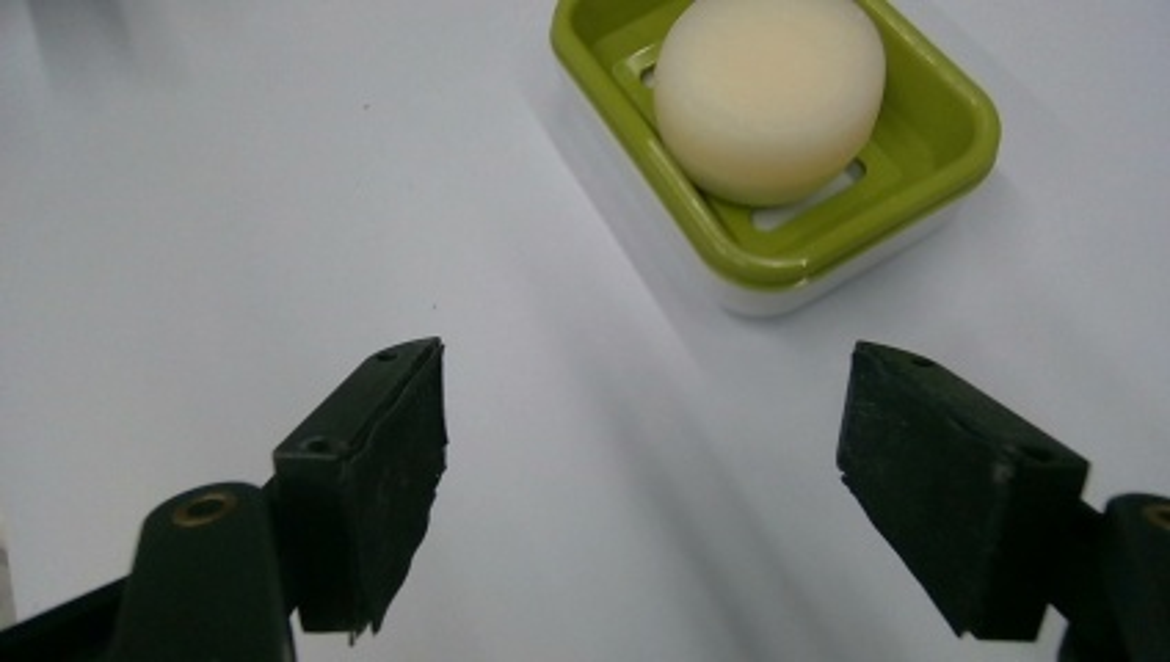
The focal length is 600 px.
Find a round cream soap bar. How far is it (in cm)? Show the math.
Position in the image: (768, 70)
Opposite edges: (655, 103), (878, 103)
Apparent size = 878 − 655 = 223 px
Physical size ≈ 6.2 cm
Distance = focal length × physical size ÷ apparent size = 600 × 6.2 ÷ 223 = 16.7 cm
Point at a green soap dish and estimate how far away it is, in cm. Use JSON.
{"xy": [776, 263], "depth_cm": 16.0}
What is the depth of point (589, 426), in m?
0.19
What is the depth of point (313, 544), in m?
0.06
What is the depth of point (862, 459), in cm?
9.1
